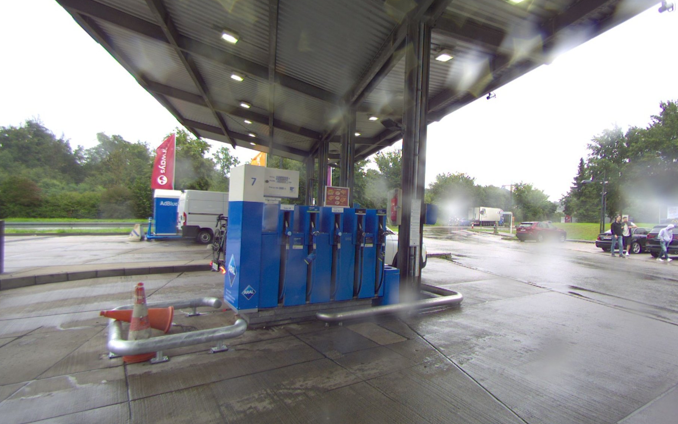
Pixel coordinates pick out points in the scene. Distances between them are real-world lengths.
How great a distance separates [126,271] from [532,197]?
8235 cm

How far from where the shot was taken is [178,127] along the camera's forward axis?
43393mm

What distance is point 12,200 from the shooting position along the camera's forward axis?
114ft

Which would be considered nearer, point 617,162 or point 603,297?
point 603,297

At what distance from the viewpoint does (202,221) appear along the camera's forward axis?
1725cm

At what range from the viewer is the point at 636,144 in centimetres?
4302

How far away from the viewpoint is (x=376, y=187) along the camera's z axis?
202 feet

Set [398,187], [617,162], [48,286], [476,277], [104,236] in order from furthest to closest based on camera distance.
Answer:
1. [617,162]
2. [104,236]
3. [476,277]
4. [48,286]
5. [398,187]

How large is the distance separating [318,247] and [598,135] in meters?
60.0

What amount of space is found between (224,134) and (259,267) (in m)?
17.9

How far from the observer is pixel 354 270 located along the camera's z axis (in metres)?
5.52

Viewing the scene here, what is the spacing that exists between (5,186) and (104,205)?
8002 millimetres

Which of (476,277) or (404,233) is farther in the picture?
(476,277)

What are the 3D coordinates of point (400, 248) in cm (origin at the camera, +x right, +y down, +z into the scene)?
(109, 61, 641)

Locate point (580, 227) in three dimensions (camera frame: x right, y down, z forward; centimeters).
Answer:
(2536, 159, 3775)

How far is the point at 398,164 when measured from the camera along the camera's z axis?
6.44 m

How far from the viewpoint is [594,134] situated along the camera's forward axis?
51381 millimetres

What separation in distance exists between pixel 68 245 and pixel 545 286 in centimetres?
1611

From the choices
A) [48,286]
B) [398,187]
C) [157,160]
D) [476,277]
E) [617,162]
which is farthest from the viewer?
[617,162]

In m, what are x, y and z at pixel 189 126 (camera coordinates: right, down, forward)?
(-8.85, -4.91, 22.08)

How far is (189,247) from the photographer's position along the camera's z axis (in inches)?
580

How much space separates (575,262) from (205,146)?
40521mm

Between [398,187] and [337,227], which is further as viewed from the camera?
[398,187]
